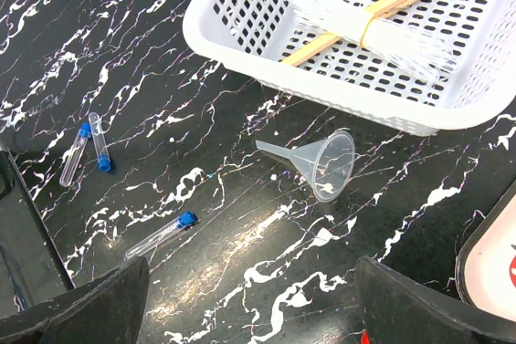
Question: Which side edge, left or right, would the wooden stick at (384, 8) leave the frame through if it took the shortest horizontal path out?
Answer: right

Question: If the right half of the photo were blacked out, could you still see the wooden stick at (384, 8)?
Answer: no

